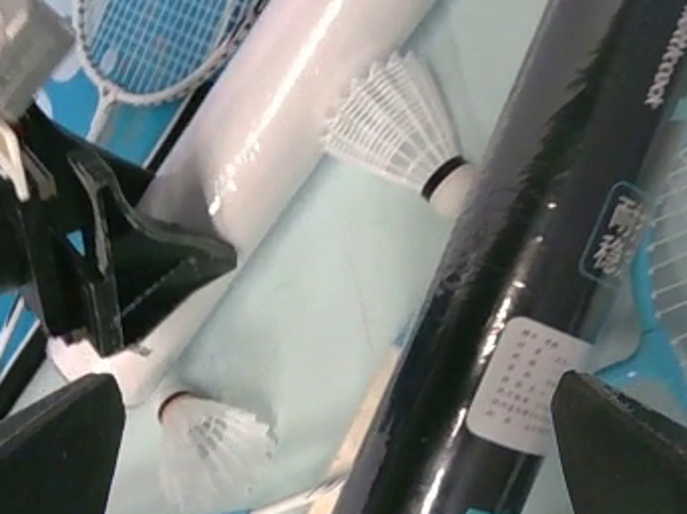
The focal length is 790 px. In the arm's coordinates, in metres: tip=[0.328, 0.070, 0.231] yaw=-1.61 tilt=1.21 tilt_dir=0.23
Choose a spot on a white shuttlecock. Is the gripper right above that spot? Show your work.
White shuttlecock: pixel (394, 125)
Going straight down, the gripper lands at: (643, 437)
Offset right in the picture ≈ -0.087 m
Offset up in the picture ≈ 0.144 m
Picture right, in the arm's axes = (cos(yaw), sin(yaw)) = (cos(-1.61), sin(-1.61)) = (-0.039, -0.999)
Picture up, in the arm's axes = (-sin(yaw), cos(yaw)) = (0.999, -0.039)
Move = offset right × picture right + offset up × picture up = -0.087 × (-0.039, -0.999) + 0.144 × (0.999, -0.039) = (0.147, 0.081) m
Target = tip + move = (0.328, 0.070) + (0.147, 0.081) = (0.475, 0.151) m
Distance to move = √(0.147² + 0.081²) = 0.168 m
Lined up (within 0.02 m)? 0.168 ≥ 0.02, so no
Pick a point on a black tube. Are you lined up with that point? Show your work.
Black tube: pixel (643, 5)
Going straight down, the gripper lands at: (643, 437)
Offset right in the picture ≈ 0.035 m
Offset up in the picture ≈ 0.137 m
Picture right, in the arm's axes = (cos(yaw), sin(yaw)) = (cos(-1.61), sin(-1.61)) = (-0.039, -0.999)
Picture up, in the arm's axes = (-sin(yaw), cos(yaw)) = (0.999, -0.039)
Move = offset right × picture right + offset up × picture up = 0.035 × (-0.039, -0.999) + 0.137 × (0.999, -0.039) = (0.135, -0.040) m
Target = tip + move = (0.328, 0.070) + (0.135, -0.040) = (0.463, 0.030) m
Distance to move = √(0.135² + (-0.040)²) = 0.141 m
Lined up (within 0.02 m)? 0.141 ≥ 0.02, so no
